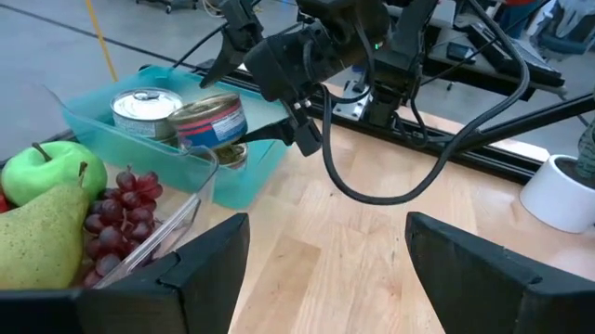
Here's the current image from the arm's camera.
Operator: How much jaw opening does the blue-labelled can at x=208, y=121 require (millimetres)?
Robot: 78 millimeters
Operator: how far the silver-topped can at x=144, y=105 from the blue-labelled can at x=208, y=121
In millimetres, please.
Robot: 113 millimeters
Operator: How far does the silver-topped can at x=144, y=105 lie from the point of view of this shot (millimetres)?
Robot: 381 millimeters
